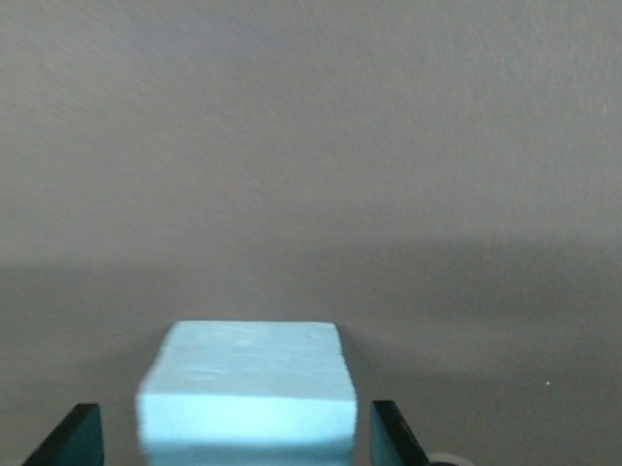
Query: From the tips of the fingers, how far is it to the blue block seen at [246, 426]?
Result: Looks like 32 mm.
